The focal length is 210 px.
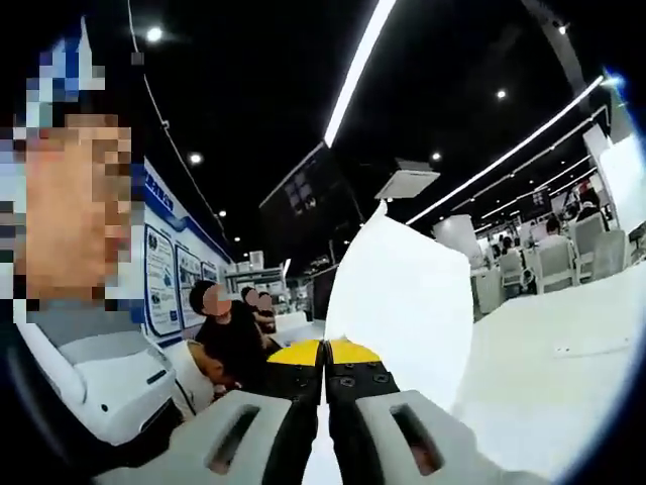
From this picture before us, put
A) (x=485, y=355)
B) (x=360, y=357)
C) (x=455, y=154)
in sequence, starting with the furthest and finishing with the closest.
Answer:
(x=455, y=154) > (x=485, y=355) > (x=360, y=357)

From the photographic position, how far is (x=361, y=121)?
2313 millimetres

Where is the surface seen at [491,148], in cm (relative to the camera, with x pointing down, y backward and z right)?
(-178.8, -269.5, 309.4)

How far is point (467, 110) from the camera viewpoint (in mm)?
1986

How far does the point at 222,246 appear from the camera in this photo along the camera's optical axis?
15.458 ft

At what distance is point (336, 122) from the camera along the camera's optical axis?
1846 mm

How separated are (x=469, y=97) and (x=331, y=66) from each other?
1.846 m

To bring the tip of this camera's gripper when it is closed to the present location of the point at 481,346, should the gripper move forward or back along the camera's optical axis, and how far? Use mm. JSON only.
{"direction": "forward", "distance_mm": 346}

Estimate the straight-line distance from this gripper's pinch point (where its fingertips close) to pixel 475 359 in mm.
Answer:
573

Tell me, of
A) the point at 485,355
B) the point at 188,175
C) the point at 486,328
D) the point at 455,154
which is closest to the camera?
the point at 485,355

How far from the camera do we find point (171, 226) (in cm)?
219.0

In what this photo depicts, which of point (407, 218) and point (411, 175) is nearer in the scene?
point (411, 175)

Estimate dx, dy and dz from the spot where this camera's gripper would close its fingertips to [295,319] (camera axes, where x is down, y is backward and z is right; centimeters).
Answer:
(64.5, -176.8, -27.4)

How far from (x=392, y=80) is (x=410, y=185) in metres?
1.961

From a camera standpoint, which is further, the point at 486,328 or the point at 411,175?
the point at 411,175

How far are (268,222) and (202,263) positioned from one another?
279.5cm

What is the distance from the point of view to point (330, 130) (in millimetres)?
1955

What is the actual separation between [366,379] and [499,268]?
12.384 feet

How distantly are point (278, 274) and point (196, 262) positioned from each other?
7.347ft

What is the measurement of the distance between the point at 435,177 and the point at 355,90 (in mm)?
2308

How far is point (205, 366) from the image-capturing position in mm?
618

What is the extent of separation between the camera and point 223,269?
15.456ft

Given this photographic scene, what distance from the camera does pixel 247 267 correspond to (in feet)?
15.713

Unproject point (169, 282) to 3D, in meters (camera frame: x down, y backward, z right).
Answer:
(0.422, -1.911, -1.737)

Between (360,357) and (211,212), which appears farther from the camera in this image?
(211,212)

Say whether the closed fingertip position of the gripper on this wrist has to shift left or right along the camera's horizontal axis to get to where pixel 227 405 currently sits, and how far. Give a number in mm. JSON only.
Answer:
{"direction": "left", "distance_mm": 43}

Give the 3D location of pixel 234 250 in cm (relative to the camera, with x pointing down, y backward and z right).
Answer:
(14.2, -555.5, -246.0)
